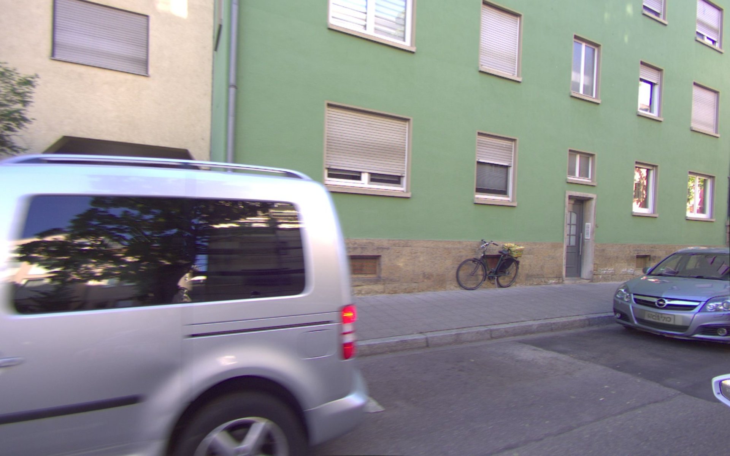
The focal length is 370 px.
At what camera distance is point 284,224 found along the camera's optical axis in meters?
2.25

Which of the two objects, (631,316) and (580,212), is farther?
(580,212)

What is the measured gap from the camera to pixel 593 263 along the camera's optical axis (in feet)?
35.9

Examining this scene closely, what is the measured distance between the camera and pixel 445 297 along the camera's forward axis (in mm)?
7589

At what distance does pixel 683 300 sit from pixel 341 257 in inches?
225

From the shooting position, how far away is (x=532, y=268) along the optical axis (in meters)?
9.78

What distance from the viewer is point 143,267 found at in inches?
78.3

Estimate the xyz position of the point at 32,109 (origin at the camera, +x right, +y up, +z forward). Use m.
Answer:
(-6.69, 2.33, 7.46)

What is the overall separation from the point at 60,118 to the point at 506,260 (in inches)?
402

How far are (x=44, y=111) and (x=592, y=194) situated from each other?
13478mm

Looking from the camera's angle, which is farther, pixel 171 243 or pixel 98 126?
pixel 98 126

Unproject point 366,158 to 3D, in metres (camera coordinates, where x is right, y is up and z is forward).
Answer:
(-0.03, 1.41, 7.64)

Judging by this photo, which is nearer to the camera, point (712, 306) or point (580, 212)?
point (712, 306)

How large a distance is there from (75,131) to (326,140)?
17.5ft

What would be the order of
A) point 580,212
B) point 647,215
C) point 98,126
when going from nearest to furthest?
point 98,126 → point 580,212 → point 647,215

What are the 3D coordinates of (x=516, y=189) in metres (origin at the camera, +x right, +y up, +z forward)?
(3.75, 1.00, 9.44)

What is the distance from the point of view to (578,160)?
10.9 metres

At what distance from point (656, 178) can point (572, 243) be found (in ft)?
13.9

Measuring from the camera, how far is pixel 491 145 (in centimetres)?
918

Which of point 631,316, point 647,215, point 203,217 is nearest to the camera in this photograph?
point 203,217

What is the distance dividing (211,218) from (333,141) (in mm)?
5524

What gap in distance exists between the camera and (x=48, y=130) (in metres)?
7.59

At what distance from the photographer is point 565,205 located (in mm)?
10619
